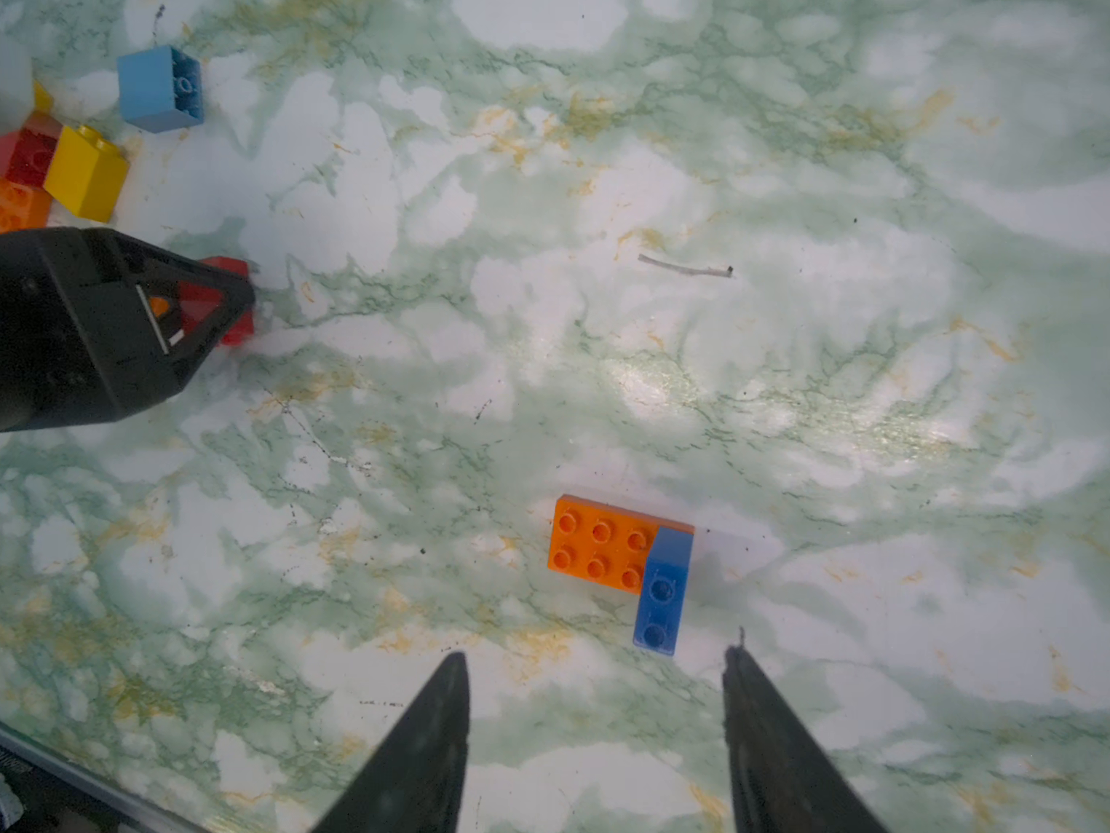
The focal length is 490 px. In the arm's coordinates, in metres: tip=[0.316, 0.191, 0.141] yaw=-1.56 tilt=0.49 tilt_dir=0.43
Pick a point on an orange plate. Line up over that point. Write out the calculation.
Orange plate: at (601, 537)
Spot straight below the gripper: (655, 523)
Error right in the image ~ -0.024 m
Error up in the image ~ -0.007 m
Image right, in the arm's axes = (cos(yaw), sin(yaw)) = (cos(-1.56), sin(-1.56)) = (0.011, -1.000)
Image up, in the arm's axes = (-sin(yaw), cos(yaw)) = (1.000, 0.011)
Move = error right * image right + error up * image up = -0.024 * (0.011, -1.000) + (-0.007) * (1.000, 0.011) = (-0.007, 0.024) m
Goal = tip + move = (0.316, 0.191) + (-0.007, 0.024) = (0.309, 0.215) m
Distance to move = sqrt((-0.007)**2 + 0.024**2) = 0.025 m
Already lined up (within 0.02 m)? 0.025 >= 0.02, so no
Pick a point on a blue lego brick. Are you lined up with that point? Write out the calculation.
Blue lego brick: at (159, 76)
Spot straight below the gripper: (655, 523)
Error right in the image ~ -0.261 m
Error up in the image ~ 0.209 m
Image right, in the arm's axes = (cos(yaw), sin(yaw)) = (cos(-1.56), sin(-1.56)) = (0.011, -1.000)
Image up, in the arm's axes = (-sin(yaw), cos(yaw)) = (1.000, 0.011)
Move = error right * image right + error up * image up = -0.261 * (0.011, -1.000) + 0.209 * (1.000, 0.011) = (0.206, 0.263) m
Goal = tip + move = (0.316, 0.191) + (0.206, 0.263) = (0.522, 0.454) m
Distance to move = sqrt(0.206**2 + 0.263**2) = 0.334 m
Lined up (within 0.02 m)? 0.334 >= 0.02, so no
